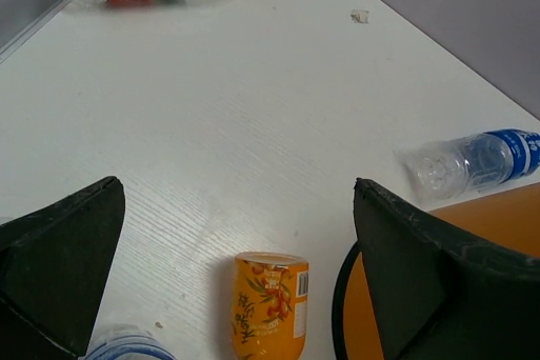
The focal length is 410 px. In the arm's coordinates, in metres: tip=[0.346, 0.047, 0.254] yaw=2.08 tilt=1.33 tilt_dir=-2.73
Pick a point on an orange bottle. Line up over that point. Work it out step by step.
Orange bottle: at (271, 281)
Going straight down, the gripper lands at: (146, 266)
Gap right in the image ≈ 0.085 m
Gap up in the image ≈ -0.014 m
Image right, in the arm's axes = (cos(yaw), sin(yaw)) = (cos(2.08), sin(2.08)) = (-0.487, 0.873)
Image up, in the arm's axes = (-sin(yaw), cos(yaw)) = (-0.873, -0.487)
Move = gap right × image right + gap up × image up = 0.085 × (-0.487, 0.873) + (-0.014) × (-0.873, -0.487) = (-0.029, 0.081) m
Target = tip + move = (0.346, 0.047) + (-0.029, 0.081) = (0.317, 0.128) m
Distance to move = √((-0.029)² + 0.081²) = 0.086 m
Lined up to begin with (within 0.02 m)? 0.086 ≥ 0.02, so no
